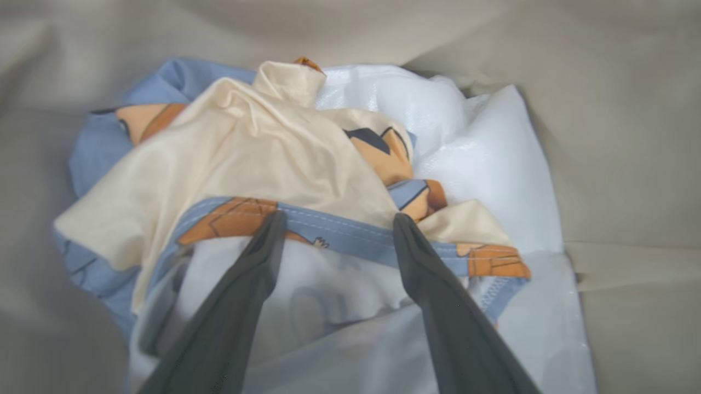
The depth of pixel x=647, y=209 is 10.5 centimetres.
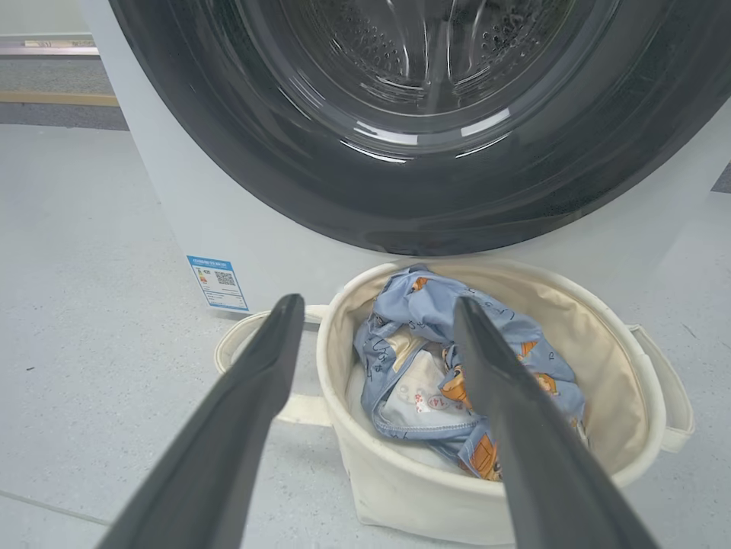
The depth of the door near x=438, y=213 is 36.4 centimetres.
